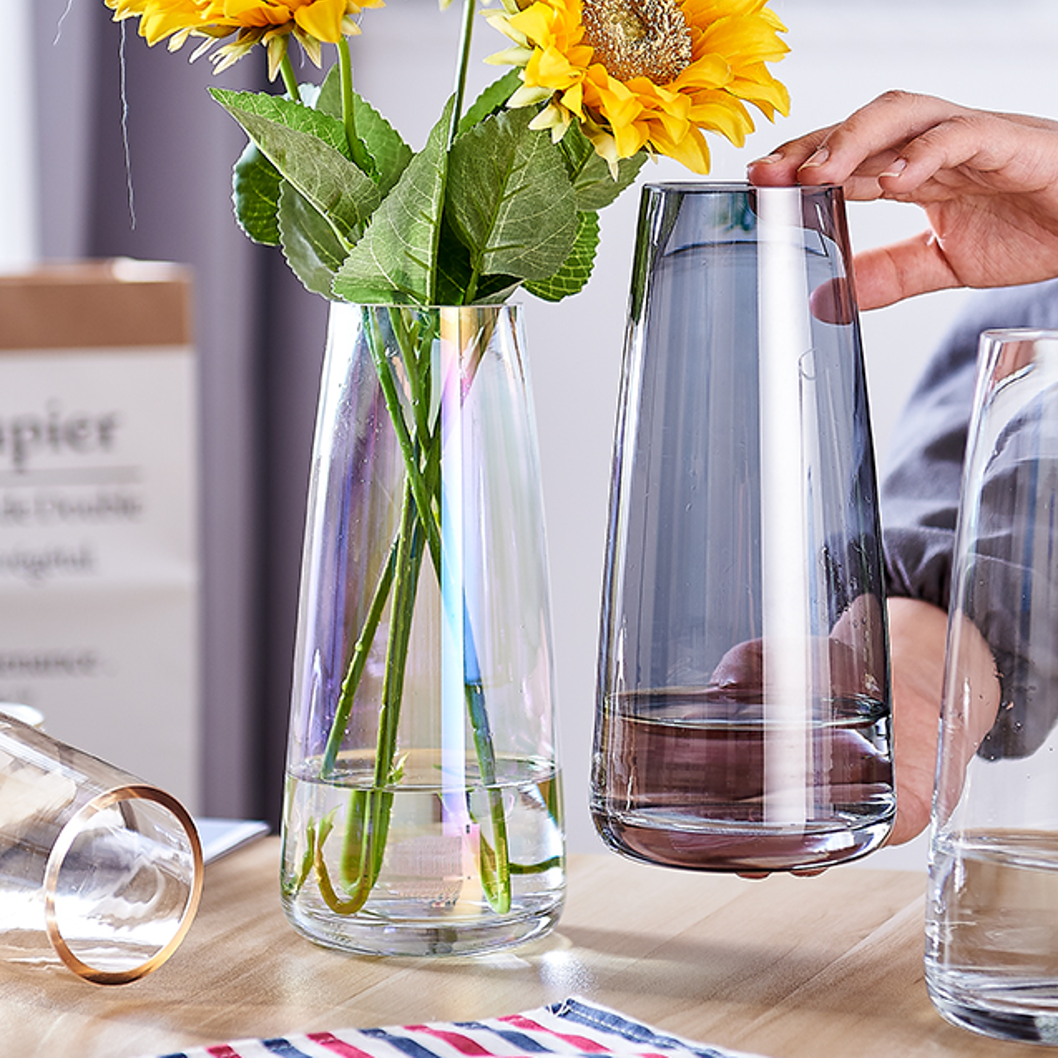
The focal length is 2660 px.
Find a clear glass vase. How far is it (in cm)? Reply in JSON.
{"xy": [741, 547], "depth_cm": 89.1}
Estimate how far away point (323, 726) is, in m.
0.944
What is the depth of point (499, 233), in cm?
93.2
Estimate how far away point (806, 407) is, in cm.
89.7
